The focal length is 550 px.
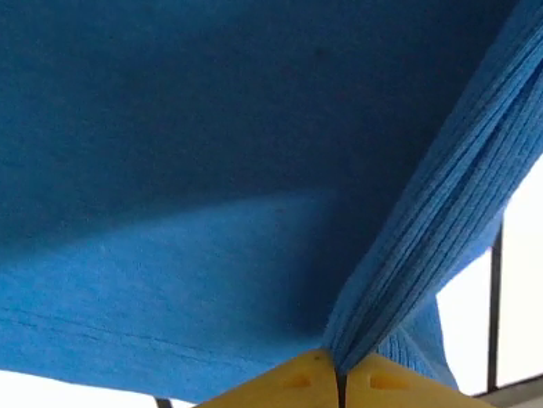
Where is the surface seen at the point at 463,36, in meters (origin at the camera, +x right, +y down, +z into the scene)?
(0.045, -0.039, 0.122)

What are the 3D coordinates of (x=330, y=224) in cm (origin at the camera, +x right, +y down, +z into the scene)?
(1.5, 0.5, 13.6)

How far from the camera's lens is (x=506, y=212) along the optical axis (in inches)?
5.81

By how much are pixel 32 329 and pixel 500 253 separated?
0.406ft

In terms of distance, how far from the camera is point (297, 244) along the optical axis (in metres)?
0.136

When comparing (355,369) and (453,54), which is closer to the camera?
(355,369)

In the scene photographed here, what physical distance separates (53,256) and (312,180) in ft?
0.198

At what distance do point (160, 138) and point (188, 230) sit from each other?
23 millimetres

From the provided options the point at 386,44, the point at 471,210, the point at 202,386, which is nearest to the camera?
the point at 471,210

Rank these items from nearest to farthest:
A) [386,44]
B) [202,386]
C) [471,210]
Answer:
[471,210] < [386,44] < [202,386]

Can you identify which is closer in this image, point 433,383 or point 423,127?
point 433,383

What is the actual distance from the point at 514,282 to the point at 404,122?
68 millimetres

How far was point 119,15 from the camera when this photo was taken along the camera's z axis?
109mm

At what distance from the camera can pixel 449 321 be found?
0.160 metres

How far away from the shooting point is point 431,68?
123 millimetres

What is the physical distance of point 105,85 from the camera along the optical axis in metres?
0.114

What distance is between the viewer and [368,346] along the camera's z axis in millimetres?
94

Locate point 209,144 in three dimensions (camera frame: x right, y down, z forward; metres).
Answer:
(-0.013, -0.013, 0.122)

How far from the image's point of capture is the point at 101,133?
11.8 cm

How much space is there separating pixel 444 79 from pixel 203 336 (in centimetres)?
8.6

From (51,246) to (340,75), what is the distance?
0.242 ft

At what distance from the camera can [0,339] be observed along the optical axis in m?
0.131

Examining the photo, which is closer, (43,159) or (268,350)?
(43,159)
